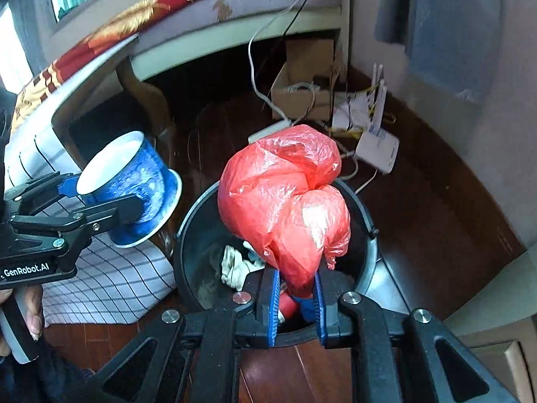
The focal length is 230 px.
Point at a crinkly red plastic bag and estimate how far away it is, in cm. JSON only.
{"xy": [277, 200], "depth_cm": 9.7}
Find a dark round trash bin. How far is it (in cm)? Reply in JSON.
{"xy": [203, 236], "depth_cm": 31.3}
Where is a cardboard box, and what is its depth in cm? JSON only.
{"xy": [309, 57], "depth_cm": 79.6}
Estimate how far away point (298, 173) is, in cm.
10.7
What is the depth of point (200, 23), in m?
0.54
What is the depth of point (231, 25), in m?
0.59
